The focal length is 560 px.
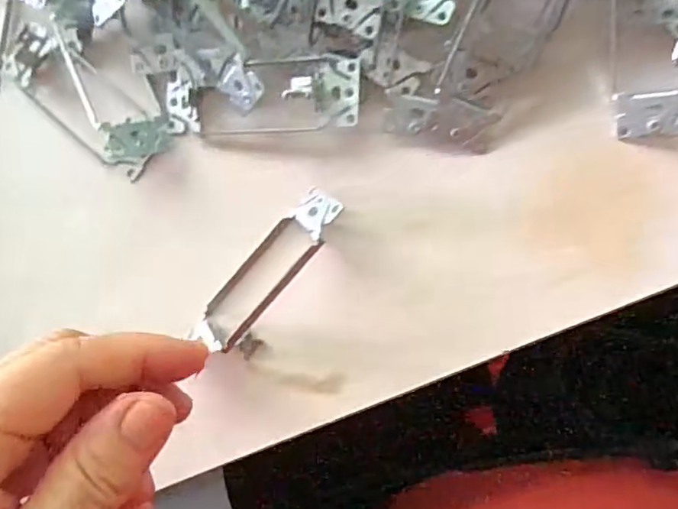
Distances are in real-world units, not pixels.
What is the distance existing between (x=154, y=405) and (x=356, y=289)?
122mm

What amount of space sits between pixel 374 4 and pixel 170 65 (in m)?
0.112

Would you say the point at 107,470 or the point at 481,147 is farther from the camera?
the point at 481,147

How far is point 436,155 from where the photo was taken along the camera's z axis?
27.9cm

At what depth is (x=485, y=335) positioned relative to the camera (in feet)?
0.883

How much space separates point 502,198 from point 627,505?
0.203 metres

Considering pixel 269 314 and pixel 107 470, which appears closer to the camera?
pixel 107 470

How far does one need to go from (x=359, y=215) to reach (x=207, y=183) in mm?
85

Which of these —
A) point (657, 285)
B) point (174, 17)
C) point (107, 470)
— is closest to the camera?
point (107, 470)

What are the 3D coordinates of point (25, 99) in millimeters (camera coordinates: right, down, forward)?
(-175, -86, 315)

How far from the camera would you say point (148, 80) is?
0.990ft

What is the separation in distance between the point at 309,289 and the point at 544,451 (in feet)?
0.660

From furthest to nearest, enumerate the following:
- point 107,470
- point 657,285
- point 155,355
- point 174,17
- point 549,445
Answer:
point 549,445
point 174,17
point 657,285
point 155,355
point 107,470

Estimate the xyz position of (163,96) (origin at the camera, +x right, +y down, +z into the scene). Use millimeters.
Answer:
(-94, -84, 302)

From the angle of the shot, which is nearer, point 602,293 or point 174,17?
point 602,293

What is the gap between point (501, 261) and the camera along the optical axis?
27.2 cm

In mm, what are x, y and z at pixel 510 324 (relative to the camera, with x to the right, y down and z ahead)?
(81, 33, 268)

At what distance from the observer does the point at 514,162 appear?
273 mm

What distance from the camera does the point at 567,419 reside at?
36.4 centimetres

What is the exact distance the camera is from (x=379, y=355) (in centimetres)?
27.5

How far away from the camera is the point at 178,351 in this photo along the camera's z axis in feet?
0.657

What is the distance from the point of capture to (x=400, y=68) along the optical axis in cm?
27.7

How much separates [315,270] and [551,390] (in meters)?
0.194
